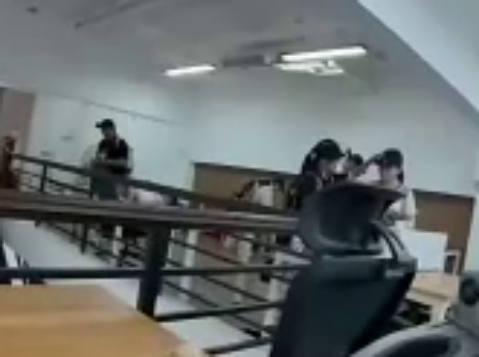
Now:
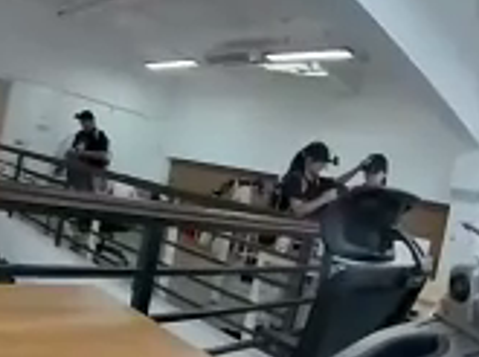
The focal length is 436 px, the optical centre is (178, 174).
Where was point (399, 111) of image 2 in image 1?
[418, 105]
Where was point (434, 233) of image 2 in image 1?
[455, 226]
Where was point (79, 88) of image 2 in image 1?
[101, 98]
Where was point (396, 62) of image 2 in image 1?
[407, 57]
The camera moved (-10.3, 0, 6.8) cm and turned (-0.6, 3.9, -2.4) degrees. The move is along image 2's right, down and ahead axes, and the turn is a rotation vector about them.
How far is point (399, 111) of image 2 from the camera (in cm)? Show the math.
Match in image 1: (418, 105)
Lens distortion: too large to triangulate
Depth by eye ≈ 504.0 cm
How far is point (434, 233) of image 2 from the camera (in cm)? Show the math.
Match in image 1: (455, 226)
Lens distortion: too large to triangulate
Depth by eye ≈ 475.6 cm
